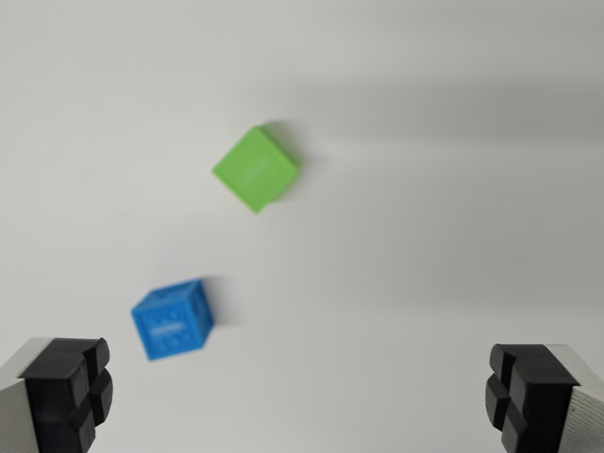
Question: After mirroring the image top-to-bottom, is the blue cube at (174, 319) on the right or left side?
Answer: Left

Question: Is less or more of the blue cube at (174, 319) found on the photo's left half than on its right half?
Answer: More

